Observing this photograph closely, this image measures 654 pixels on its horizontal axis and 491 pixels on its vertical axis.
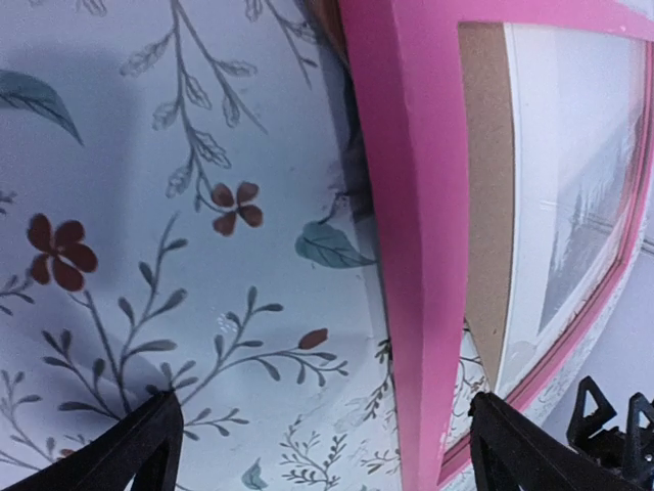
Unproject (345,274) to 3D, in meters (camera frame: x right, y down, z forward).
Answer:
(0.007, 0.011, 0.112)

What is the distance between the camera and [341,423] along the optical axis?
0.144 metres

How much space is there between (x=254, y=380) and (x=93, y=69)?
0.331 feet

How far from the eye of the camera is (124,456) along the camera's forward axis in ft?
0.200

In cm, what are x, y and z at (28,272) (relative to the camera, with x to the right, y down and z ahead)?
(-7.0, 0.8, 6.2)

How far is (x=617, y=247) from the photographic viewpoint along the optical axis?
35.3 cm

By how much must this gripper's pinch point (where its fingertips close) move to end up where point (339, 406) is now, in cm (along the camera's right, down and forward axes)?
(0.6, 1.9, 4.4)

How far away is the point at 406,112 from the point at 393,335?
0.085 m

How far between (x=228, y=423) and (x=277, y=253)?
67mm

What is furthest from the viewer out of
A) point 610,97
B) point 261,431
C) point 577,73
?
point 610,97

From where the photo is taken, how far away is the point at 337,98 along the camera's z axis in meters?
0.089

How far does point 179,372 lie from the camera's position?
92 mm

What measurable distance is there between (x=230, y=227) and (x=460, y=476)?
1.310ft

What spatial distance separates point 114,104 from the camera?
0.062 meters

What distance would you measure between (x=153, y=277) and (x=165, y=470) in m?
0.056

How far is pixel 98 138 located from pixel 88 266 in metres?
0.030

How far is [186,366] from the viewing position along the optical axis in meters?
0.093

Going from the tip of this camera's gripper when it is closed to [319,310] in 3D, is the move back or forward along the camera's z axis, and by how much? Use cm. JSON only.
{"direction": "forward", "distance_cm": 1.8}

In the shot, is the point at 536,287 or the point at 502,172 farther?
the point at 536,287

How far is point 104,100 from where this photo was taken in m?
0.060

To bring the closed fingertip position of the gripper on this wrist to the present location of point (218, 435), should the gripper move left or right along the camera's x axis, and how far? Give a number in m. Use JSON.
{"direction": "left", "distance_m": 0.039}

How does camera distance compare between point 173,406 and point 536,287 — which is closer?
point 173,406

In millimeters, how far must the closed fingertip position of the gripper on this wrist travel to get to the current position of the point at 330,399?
41

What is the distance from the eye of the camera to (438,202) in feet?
0.284

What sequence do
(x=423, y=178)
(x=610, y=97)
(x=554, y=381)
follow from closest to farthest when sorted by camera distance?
1. (x=423, y=178)
2. (x=610, y=97)
3. (x=554, y=381)

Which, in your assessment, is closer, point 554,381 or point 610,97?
point 610,97

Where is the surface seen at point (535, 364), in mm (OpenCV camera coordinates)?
(204, 119, 278)
